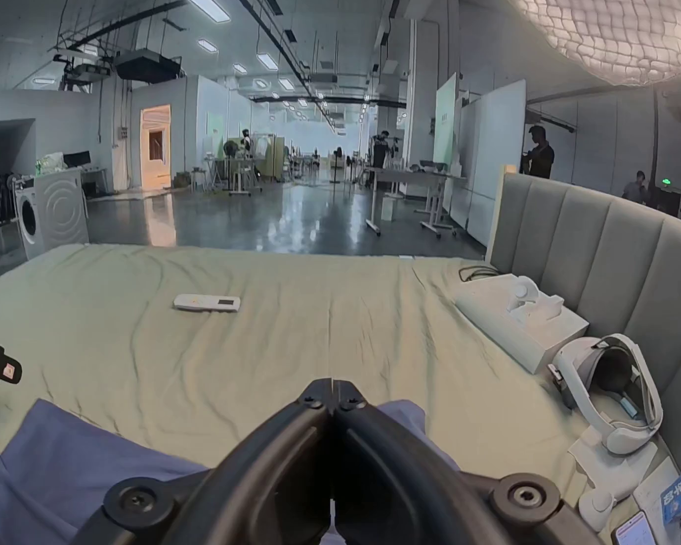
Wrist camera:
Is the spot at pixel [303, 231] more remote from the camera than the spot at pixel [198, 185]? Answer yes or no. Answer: no
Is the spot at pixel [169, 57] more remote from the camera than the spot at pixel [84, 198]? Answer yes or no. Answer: yes
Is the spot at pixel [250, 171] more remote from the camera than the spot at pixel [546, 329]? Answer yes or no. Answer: yes
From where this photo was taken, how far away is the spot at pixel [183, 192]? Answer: It's 5.5 m away.
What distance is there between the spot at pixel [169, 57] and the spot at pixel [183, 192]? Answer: Around 3.8 m.
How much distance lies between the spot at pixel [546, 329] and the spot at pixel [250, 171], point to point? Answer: Straight line: 6.4 m.
